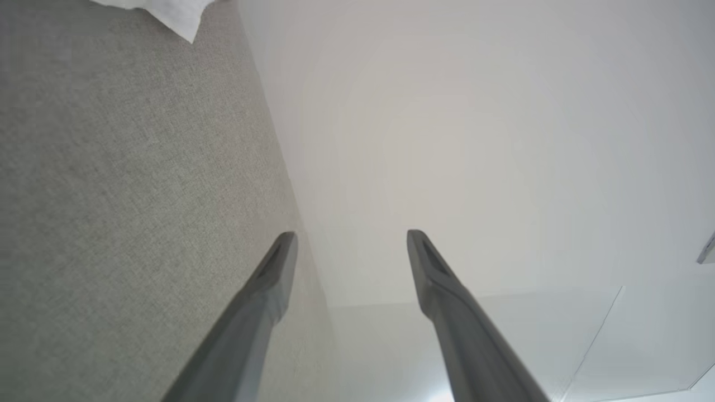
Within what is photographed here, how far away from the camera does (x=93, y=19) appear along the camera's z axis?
0.445 ft

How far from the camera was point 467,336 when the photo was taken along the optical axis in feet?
0.205

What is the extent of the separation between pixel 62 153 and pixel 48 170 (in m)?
0.010

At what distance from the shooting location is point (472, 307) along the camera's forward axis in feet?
0.226

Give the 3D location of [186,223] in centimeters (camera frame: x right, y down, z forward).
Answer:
(-11.2, 2.0, 18.0)

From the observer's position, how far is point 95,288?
0.409ft

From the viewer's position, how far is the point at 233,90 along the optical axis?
0.263 metres

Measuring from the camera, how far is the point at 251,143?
27.7 centimetres

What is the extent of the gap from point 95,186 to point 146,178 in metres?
0.028

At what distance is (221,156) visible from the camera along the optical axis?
0.736 feet

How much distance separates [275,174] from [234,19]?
0.567 ft

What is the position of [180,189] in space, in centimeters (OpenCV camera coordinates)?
(-11.6, -0.2, 18.0)

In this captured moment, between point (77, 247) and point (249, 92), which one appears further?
point (249, 92)

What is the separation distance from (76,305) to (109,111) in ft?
0.320

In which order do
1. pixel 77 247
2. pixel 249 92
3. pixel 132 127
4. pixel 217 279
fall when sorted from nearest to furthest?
1. pixel 77 247
2. pixel 132 127
3. pixel 217 279
4. pixel 249 92

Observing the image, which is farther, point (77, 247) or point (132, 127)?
point (132, 127)

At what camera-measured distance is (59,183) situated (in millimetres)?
115
